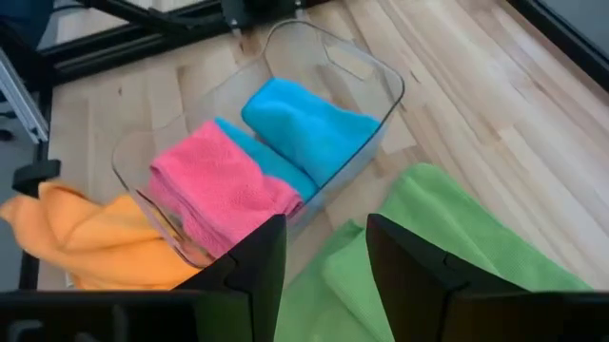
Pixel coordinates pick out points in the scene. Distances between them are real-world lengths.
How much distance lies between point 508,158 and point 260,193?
29.1 centimetres

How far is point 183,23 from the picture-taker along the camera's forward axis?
47.5cm

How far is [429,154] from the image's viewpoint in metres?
0.37

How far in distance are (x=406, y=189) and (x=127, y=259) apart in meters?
0.31

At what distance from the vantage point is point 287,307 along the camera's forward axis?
0.30m

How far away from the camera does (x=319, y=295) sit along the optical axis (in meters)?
0.30

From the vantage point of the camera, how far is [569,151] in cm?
35.4

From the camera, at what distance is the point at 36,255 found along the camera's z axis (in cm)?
32.2

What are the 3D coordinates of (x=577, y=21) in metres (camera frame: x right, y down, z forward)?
(0.381, -0.211, 0.424)

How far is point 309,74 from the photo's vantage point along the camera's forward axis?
447mm

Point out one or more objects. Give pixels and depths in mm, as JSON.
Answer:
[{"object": "green towel", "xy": [447, 228], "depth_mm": 315}]

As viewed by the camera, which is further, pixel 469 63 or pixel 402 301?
pixel 469 63

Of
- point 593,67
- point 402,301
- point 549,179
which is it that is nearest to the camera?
point 402,301

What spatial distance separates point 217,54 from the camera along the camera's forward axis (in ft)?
1.58

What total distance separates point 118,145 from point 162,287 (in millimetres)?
219

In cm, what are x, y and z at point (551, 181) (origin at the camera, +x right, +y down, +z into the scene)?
(27.8, 1.0, 33.9)

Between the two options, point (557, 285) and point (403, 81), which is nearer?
point (557, 285)

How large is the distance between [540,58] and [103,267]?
603mm
